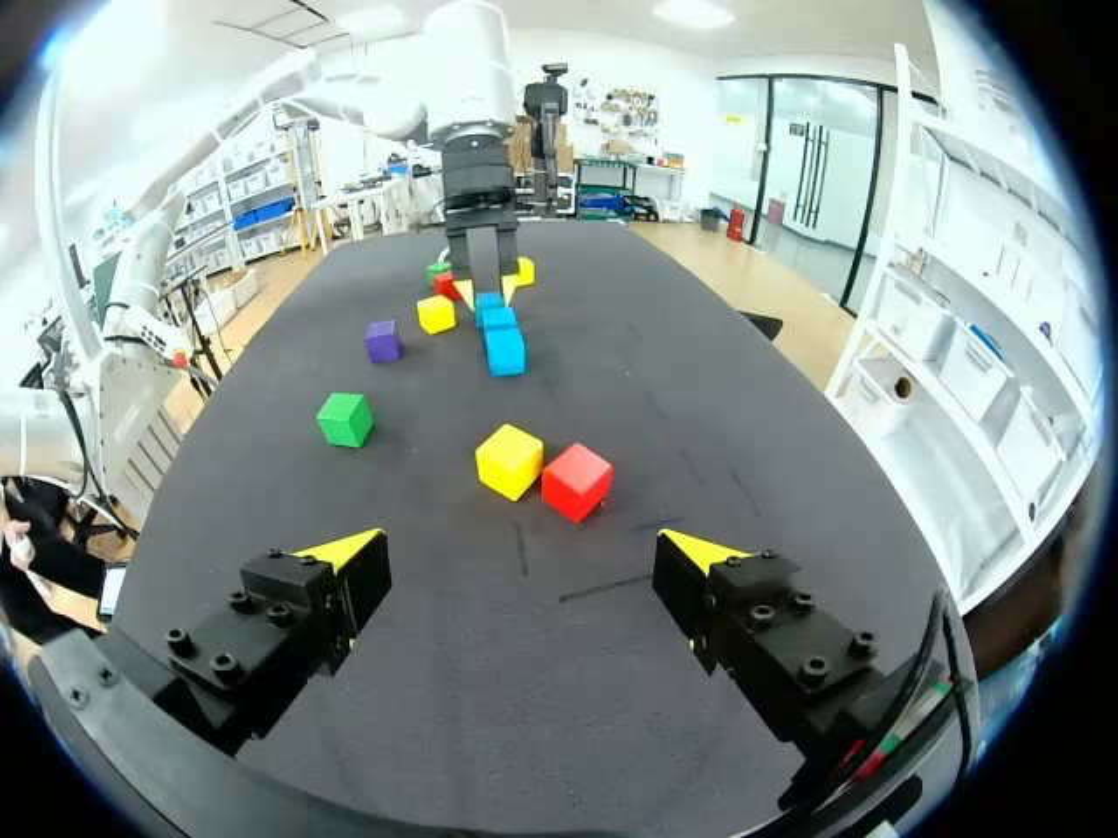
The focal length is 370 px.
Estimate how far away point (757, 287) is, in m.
2.698
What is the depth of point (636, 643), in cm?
15.7
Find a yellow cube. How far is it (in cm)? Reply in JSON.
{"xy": [509, 460], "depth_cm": 21.5}
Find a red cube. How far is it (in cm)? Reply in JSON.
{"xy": [577, 480], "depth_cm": 20.3}
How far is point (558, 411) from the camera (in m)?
0.292
